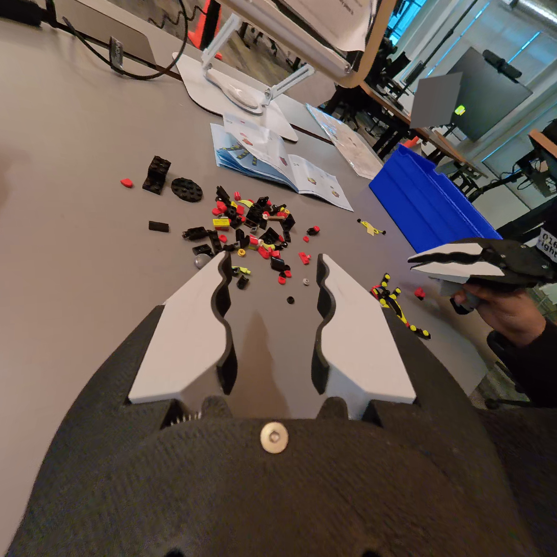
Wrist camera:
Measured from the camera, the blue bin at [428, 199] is 18.4 inches away.
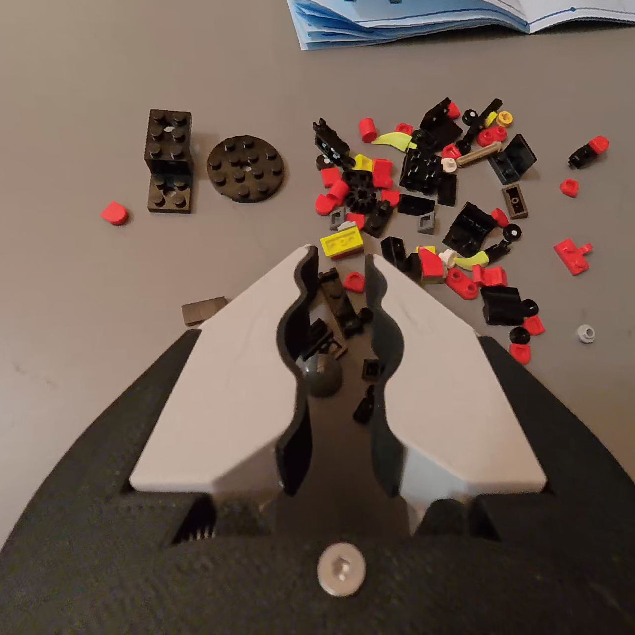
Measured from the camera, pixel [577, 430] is 2.8 inches away.
